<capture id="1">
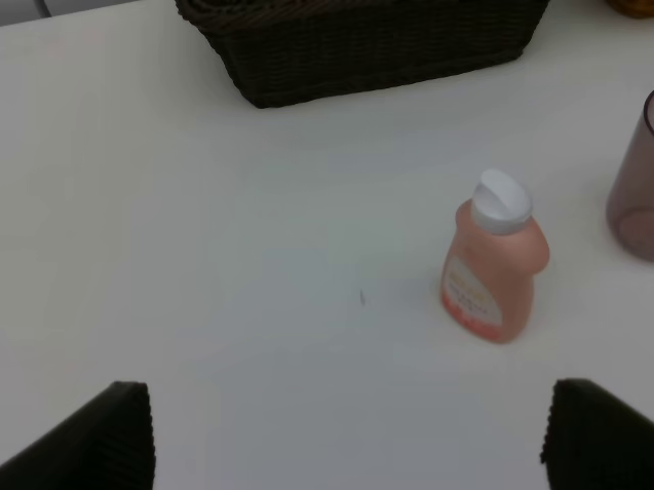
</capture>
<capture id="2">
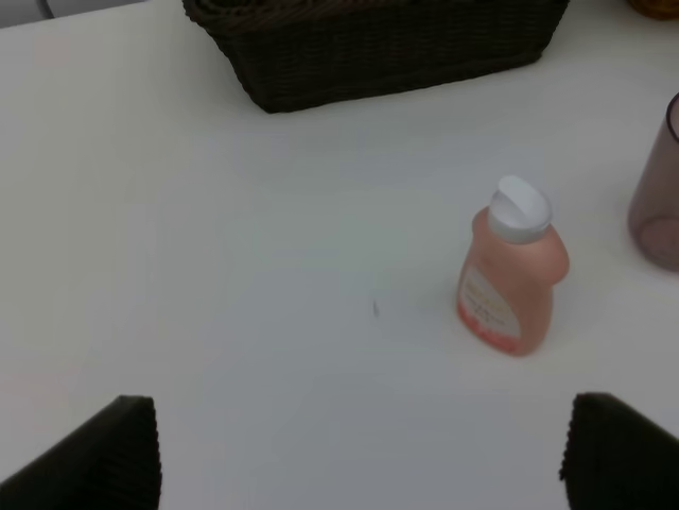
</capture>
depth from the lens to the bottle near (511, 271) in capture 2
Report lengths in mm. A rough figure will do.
The bottle near (511, 271) in capture 2 sits about 311 mm away.
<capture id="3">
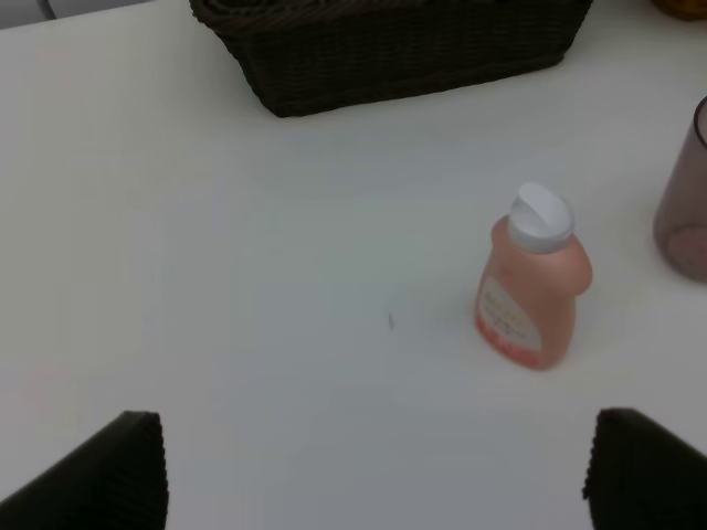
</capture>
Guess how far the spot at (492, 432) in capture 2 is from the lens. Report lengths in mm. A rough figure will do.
Roughly 346 mm from the viewpoint.
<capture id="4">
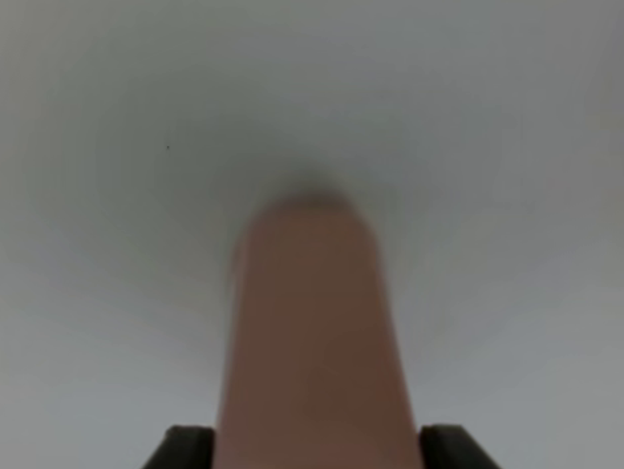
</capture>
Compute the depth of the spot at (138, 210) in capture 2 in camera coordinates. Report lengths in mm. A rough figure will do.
Its depth is about 443 mm.
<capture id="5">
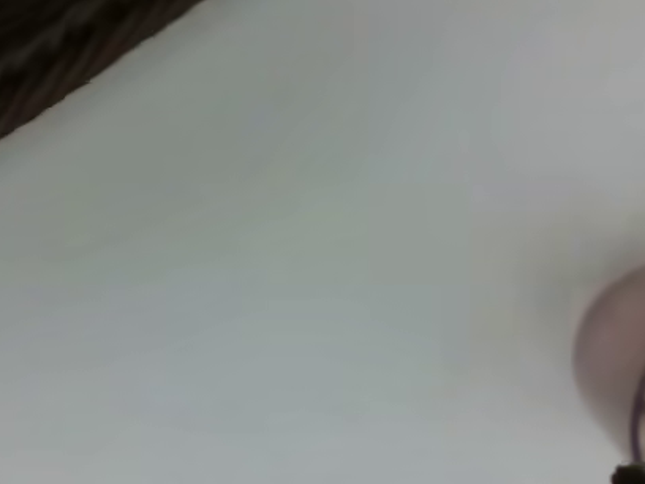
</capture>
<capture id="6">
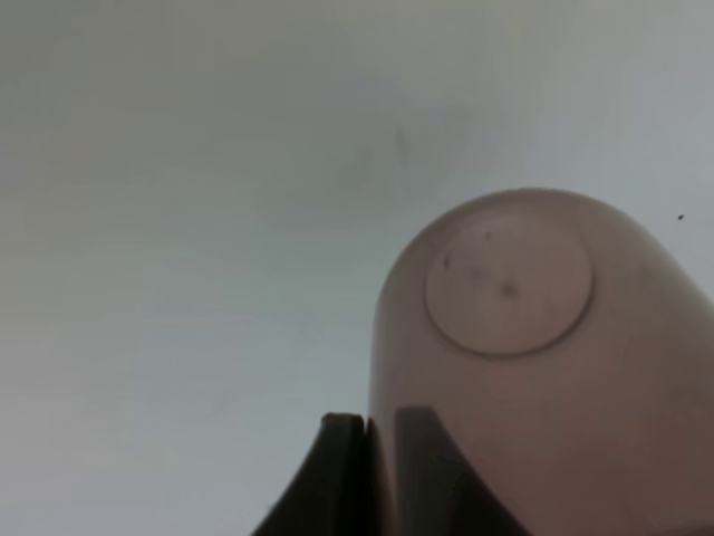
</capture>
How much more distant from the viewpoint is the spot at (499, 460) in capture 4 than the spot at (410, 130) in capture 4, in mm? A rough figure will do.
Roughly 34 mm farther from the camera.
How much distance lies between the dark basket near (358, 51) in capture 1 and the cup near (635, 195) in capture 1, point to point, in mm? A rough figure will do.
216 mm
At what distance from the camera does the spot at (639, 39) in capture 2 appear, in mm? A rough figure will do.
Its depth is about 533 mm.
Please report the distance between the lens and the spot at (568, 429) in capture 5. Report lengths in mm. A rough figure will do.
Estimated at 327 mm.
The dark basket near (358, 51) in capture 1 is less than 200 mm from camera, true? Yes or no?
no
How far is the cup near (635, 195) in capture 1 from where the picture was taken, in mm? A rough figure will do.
363 mm from the camera.
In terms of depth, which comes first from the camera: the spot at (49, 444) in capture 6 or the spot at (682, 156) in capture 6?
Looks like the spot at (682, 156) in capture 6.
